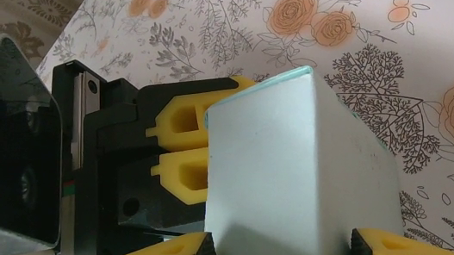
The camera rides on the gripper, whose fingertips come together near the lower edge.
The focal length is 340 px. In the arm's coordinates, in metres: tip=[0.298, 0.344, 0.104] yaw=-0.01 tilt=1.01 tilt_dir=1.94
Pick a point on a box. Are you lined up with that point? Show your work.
Box: at (292, 186)
Spot straight below the gripper: (282, 245)
Gap right in the image ≈ 0.009 m
Gap up in the image ≈ 0.013 m
Image right, in the arm's axes = (cos(yaw), sin(yaw)) = (cos(-0.01), sin(-0.01)) = (1.000, -0.010)
Image up, in the arm's axes = (-sin(yaw), cos(yaw)) = (0.010, 1.000)
Move = gap right · image right + gap up · image up = 0.009 · (1.000, -0.010) + 0.013 · (0.010, 1.000) = (0.009, 0.013) m
Target = tip + move = (0.298, 0.344) + (0.009, 0.013) = (0.307, 0.357) m
Length of the move = √(0.009² + 0.013²) = 0.016 m
Lined up (within 0.02 m)? 0.016 < 0.02, so yes
